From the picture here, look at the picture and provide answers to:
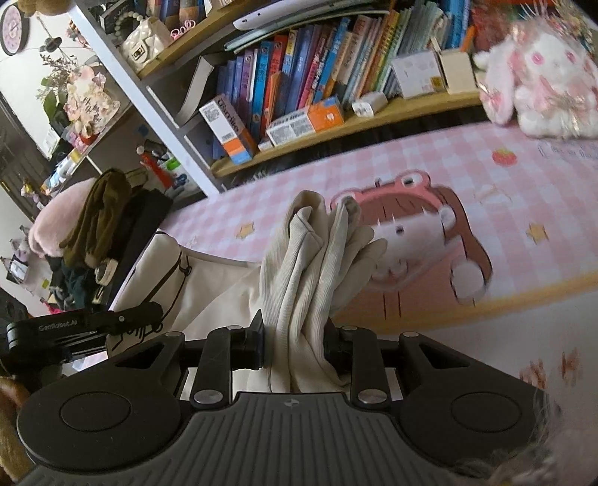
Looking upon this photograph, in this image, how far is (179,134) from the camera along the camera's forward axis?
1.723ft

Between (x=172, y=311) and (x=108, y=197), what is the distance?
1.543ft

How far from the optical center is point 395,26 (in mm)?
339

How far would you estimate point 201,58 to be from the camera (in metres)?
0.425

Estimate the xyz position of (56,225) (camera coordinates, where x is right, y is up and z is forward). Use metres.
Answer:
(-0.676, 0.066, 0.589)

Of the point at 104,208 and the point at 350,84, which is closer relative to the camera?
the point at 350,84

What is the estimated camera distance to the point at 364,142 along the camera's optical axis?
0.471 metres

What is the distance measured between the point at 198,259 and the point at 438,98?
1.456ft

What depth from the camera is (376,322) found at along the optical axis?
9.21 inches

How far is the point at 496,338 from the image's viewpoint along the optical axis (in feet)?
0.543

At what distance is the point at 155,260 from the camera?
0.747 feet

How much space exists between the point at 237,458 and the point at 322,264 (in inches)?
3.64

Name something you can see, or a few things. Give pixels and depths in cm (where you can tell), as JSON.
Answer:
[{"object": "frog hat", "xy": [398, 189], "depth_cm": 33.7}, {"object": "wooden bookshelf", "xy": [337, 131], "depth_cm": 46.1}, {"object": "pink-and-white plush rabbit", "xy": [542, 75]}, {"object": "cream garment", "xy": [209, 295]}]

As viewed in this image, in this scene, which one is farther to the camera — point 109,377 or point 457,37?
point 457,37

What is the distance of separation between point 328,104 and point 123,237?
0.563 metres

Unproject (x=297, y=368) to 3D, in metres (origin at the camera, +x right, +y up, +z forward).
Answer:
(0.003, -0.047, 0.102)

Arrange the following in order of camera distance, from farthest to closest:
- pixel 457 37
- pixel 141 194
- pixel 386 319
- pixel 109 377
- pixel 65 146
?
pixel 65 146 → pixel 141 194 → pixel 457 37 → pixel 386 319 → pixel 109 377

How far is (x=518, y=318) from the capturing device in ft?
0.535
